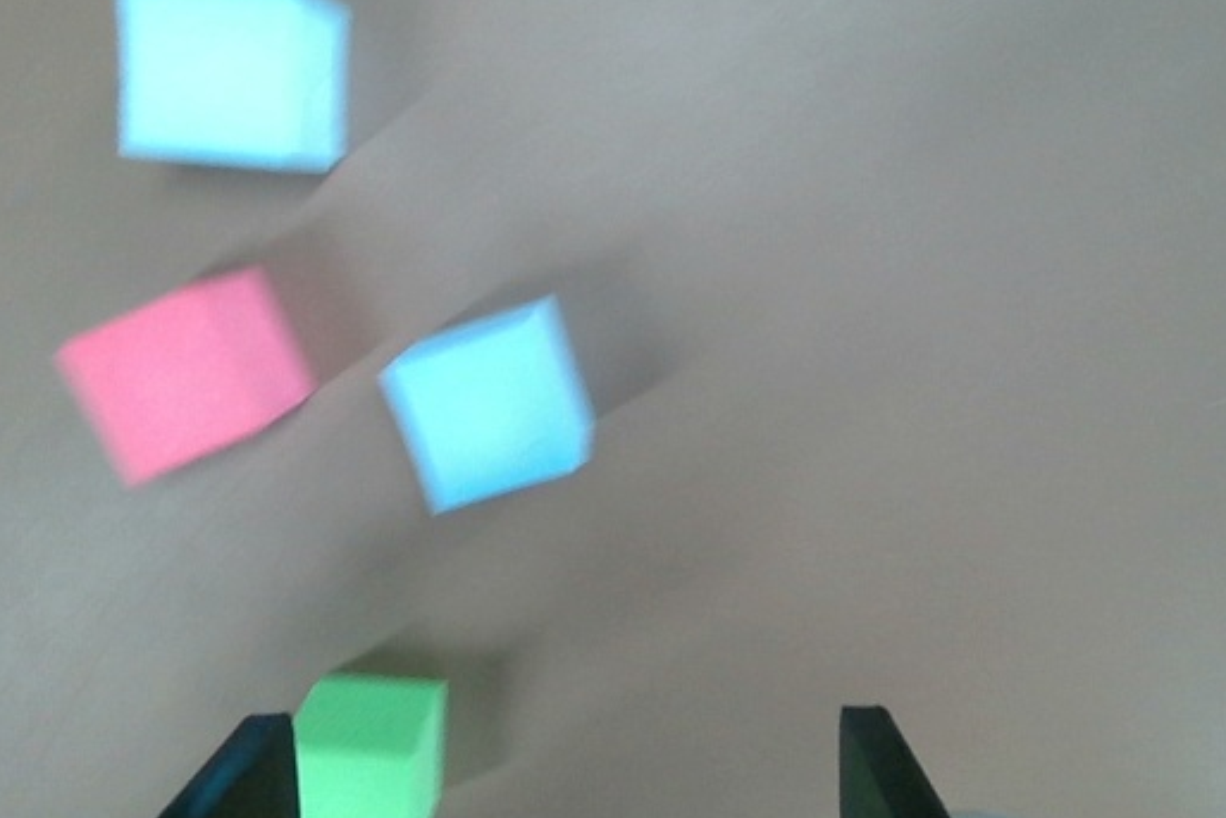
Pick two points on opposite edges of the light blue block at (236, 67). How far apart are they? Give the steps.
Real span ≈ 8.5 cm
Opposite edges: (120, 59), (346, 75)
Span in pixels = √((346 - 120)² + (75 - 59)²) = 227 px
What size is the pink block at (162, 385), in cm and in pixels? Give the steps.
Real span ≈ 8.6 cm
Opposite edges: (90, 419), (287, 328)
Span in pixels = √((287 - 90)² + (419 - 328)²) = 217 px
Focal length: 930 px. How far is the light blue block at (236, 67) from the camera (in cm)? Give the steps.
Depth = focal length · real span / span in pixels = 930 · 8.5 / 227 = 34.8 cm
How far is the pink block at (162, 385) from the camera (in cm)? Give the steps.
Depth = focal length · real span / span in pixels = 930 · 8.6 / 217 = 36.9 cm
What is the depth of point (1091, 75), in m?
0.382
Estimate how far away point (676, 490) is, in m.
0.423
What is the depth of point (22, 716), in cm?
44.7
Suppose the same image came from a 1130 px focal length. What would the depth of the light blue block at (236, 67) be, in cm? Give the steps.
Depth = focal length · real span / span in pixels = 1130 · 8.5 / 227 = 42.3 cm
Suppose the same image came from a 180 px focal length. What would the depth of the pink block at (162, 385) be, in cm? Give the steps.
Depth = focal length · real span / span in pixels = 180 · 8.6 / 217 = 7.1 cm
